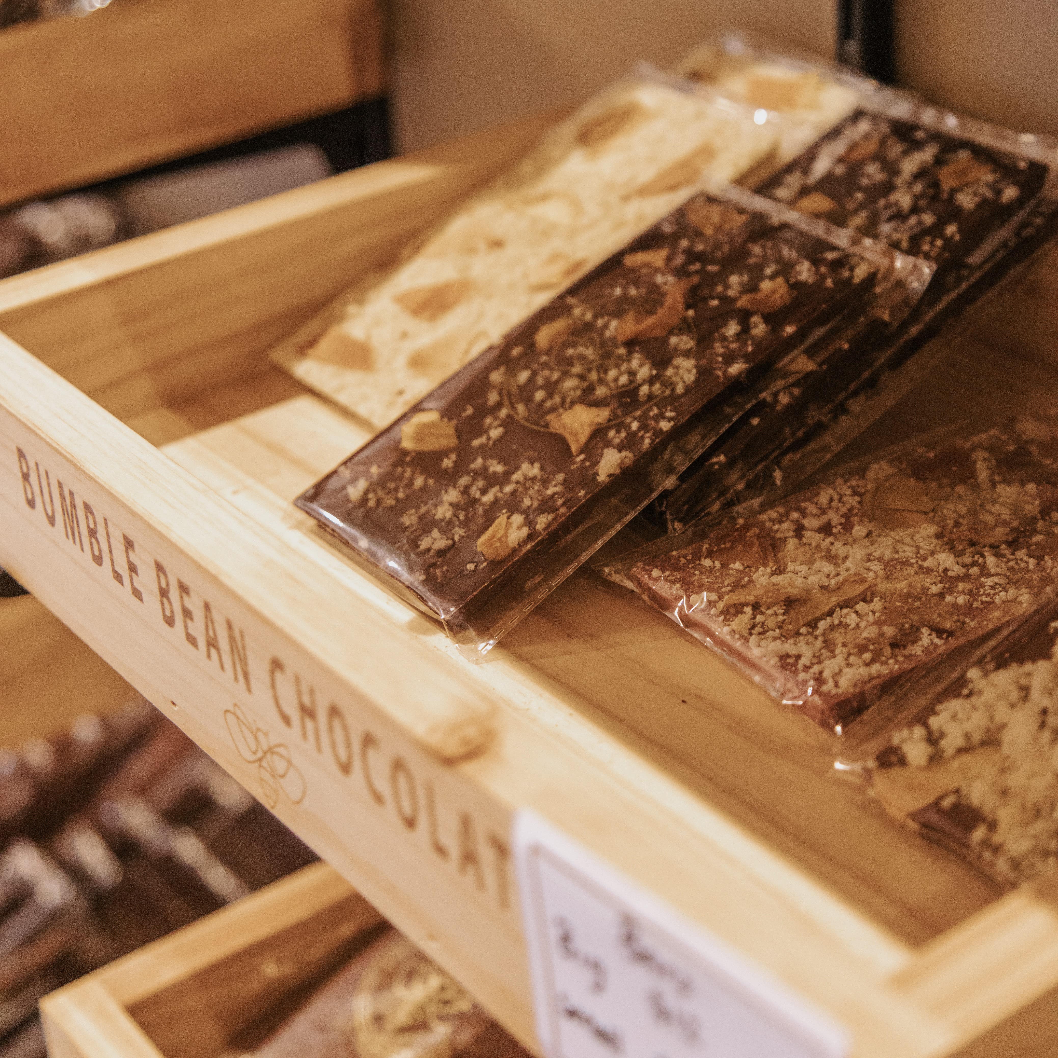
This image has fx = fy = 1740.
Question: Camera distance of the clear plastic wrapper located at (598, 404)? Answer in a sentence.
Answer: In this image, the depth of the clear plastic wrapper located at (598, 404) is roughly 43.3 centimetres.

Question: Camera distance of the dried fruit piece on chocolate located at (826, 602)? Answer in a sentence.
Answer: In this image, the depth of the dried fruit piece on chocolate located at (826, 602) is roughly 40.3 centimetres.

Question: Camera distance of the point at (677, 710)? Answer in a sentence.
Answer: In this image, the depth of the point at (677, 710) is roughly 39.9 centimetres.

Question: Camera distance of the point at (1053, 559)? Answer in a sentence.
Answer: In this image, the depth of the point at (1053, 559) is roughly 40.6 centimetres.

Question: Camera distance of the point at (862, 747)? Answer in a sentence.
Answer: In this image, the depth of the point at (862, 747) is roughly 38.1 centimetres.

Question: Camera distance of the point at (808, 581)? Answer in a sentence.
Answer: In this image, the depth of the point at (808, 581) is roughly 40.9 centimetres.

